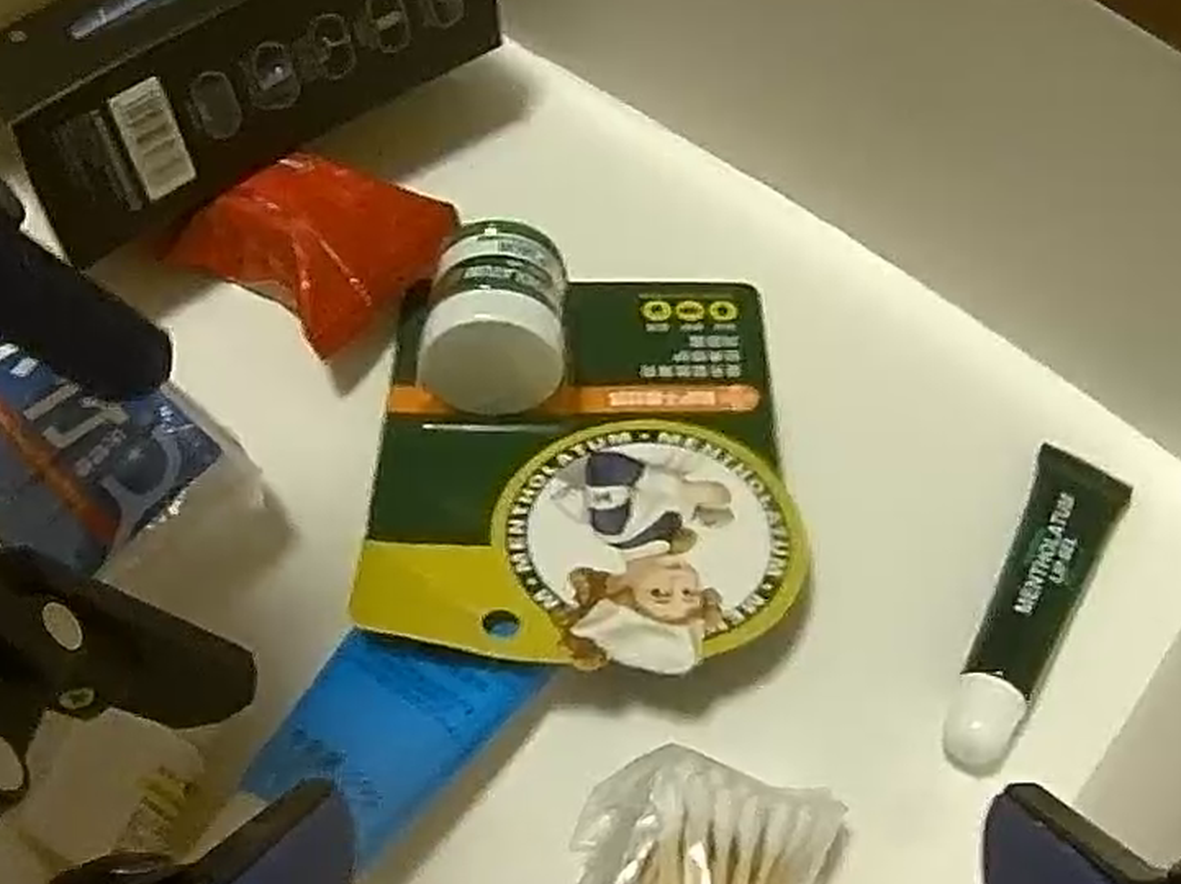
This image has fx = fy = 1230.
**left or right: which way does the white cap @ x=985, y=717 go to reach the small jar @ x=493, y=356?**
left

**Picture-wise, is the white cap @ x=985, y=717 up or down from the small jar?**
down

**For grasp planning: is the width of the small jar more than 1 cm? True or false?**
True.

